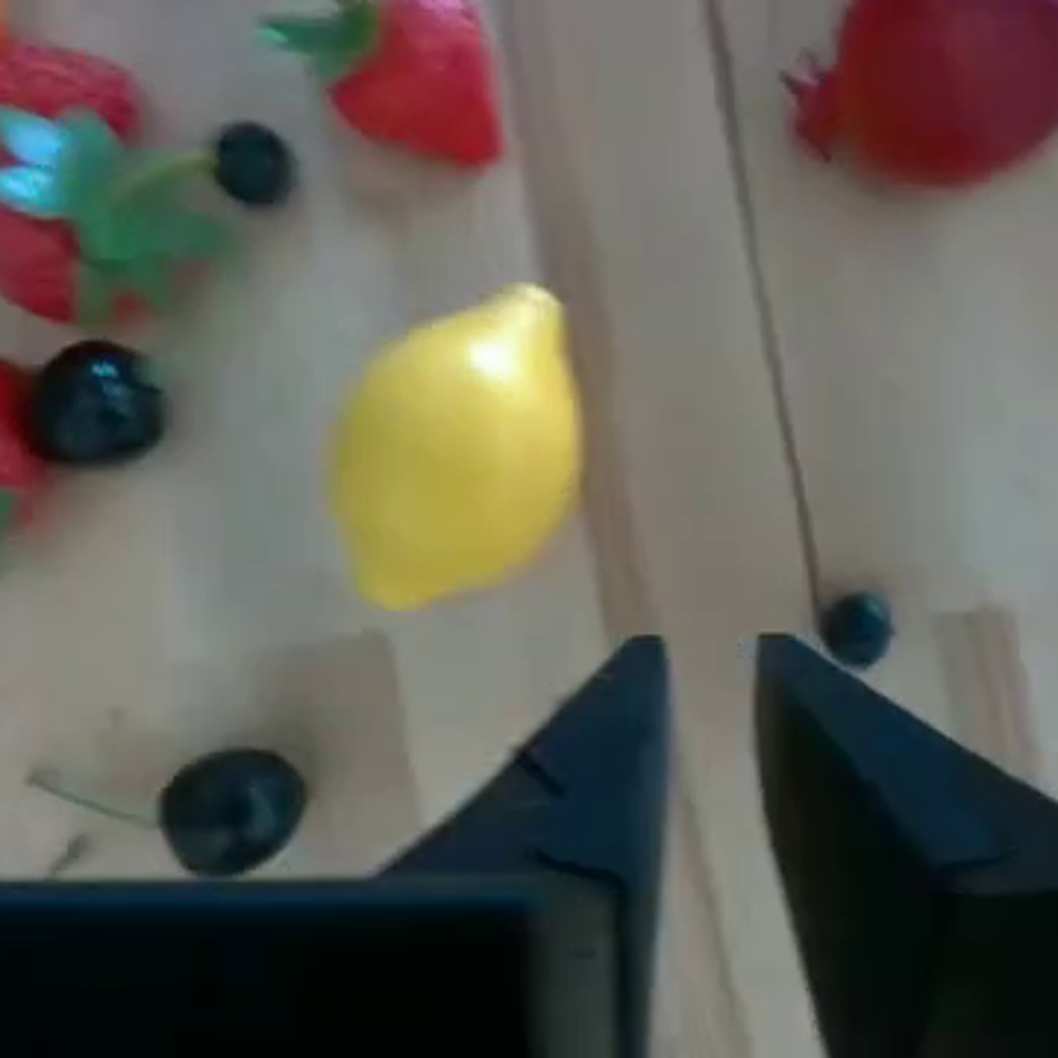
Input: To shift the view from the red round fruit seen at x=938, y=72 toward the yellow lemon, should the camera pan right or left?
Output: left
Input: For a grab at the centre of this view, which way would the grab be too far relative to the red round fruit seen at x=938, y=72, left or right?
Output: left
